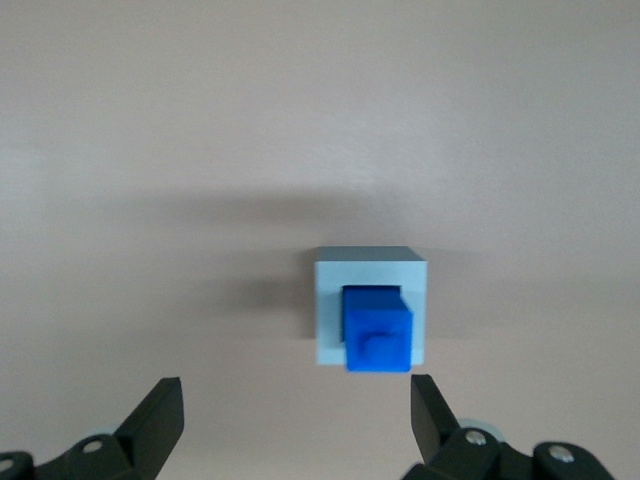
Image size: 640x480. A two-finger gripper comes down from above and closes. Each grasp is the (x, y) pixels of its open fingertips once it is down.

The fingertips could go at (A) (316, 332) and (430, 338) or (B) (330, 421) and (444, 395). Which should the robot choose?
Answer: A

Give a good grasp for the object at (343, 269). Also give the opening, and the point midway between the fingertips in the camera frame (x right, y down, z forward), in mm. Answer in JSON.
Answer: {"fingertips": [[314, 323], [431, 342]], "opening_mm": 89, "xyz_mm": [37, 69, 288]}

